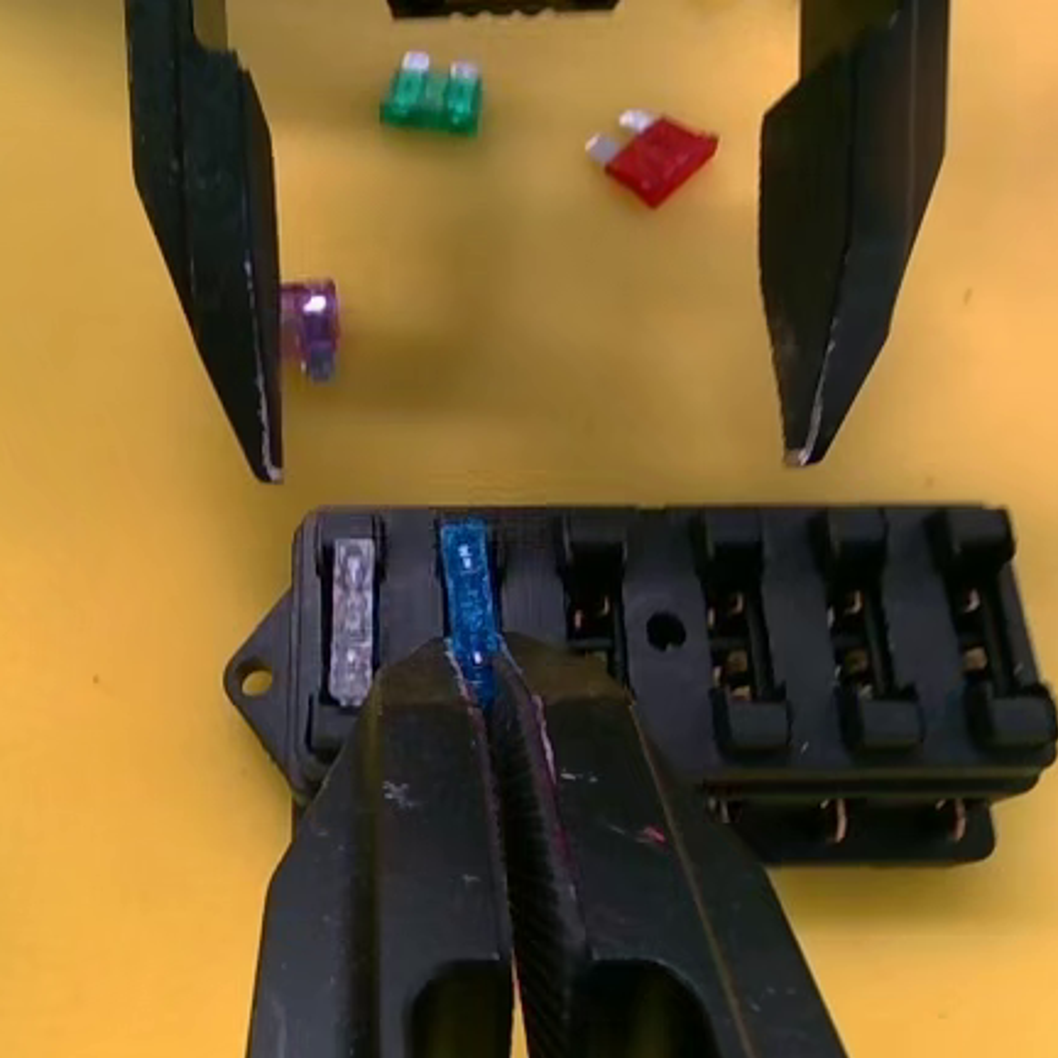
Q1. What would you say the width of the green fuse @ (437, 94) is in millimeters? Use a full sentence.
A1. In reality, the green fuse @ (437, 94) is 17 mm wide.

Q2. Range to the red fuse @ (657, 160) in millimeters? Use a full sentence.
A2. The camera sees the red fuse @ (657, 160) at a depth of 171 mm.

